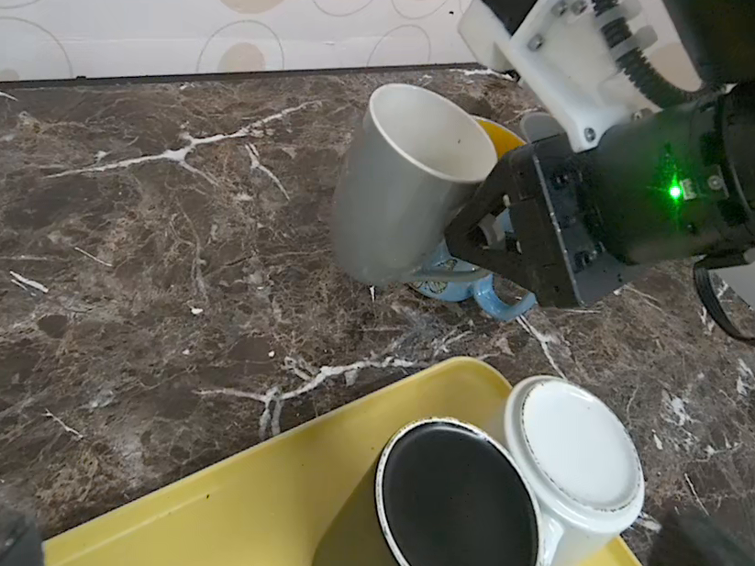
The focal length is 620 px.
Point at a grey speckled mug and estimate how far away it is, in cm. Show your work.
Location: (435, 138)
Endpoints: (339, 266), (452, 102)
Apparent span = √((452 - 339)² + (266 - 102)²) = 199 px
True span ≈ 11.8 cm
Depth = focal length · true span / apparent span = 620 · 11.8 / 199 = 36.8 cm
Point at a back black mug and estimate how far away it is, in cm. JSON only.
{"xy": [428, 565], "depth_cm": 24.5}
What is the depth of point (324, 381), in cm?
40.7
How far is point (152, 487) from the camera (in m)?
0.327
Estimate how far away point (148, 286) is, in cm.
41.3
